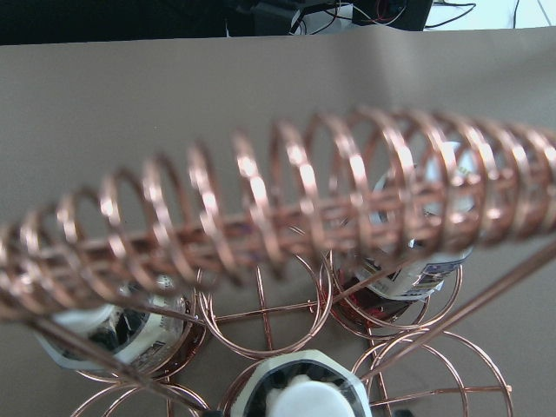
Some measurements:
**depth from camera for the point at (320,182)**
approximately 418 mm

**Need depth of the point at (391,391) from the camera.**
approximately 339 mm

**how far away is the point at (417,391) from the point at (526,160)**
approximately 297 mm

**Depth of the point at (392,333) from the viewer?**
approximately 357 mm

**Need depth of the point at (526,160) from the camera.**
approximately 99 mm

**Range to the point at (498,400)?**
approximately 340 mm

**Measure the point at (392,333) to the point at (320,182), straight line.**
approximately 161 mm

